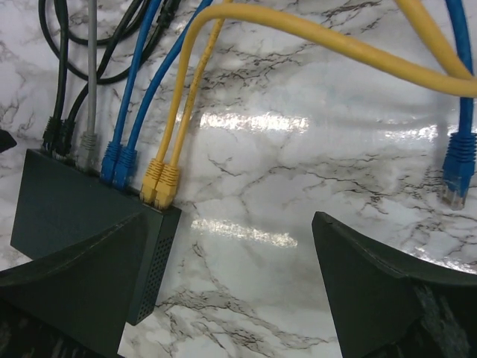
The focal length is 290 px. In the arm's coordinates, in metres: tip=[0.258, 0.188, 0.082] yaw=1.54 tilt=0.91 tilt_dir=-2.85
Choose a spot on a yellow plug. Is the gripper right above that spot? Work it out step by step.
Yellow plug: pixel (166, 188)
Spot straight below the gripper: (267, 204)
Gap right in the picture: about -0.073 m
Gap up in the picture: about 0.013 m
Picture right, in the arm's axes = (cos(yaw), sin(yaw)) = (cos(1.54), sin(1.54)) = (0.031, 1.000)
Picture up, in the arm's axes = (-sin(yaw), cos(yaw)) = (-1.000, 0.031)
Move = gap right * picture right + gap up * picture up = -0.073 * (0.031, 1.000) + 0.013 * (-1.000, 0.031) = (-0.015, -0.073) m
New position = tip + move = (0.258, 0.188) + (-0.015, -0.073) = (0.243, 0.115) m
Length of the move = sqrt((-0.015)^2 + (-0.073)^2) = 0.075 m
Lined up (within 0.02 m)? 0.075 >= 0.02, so no
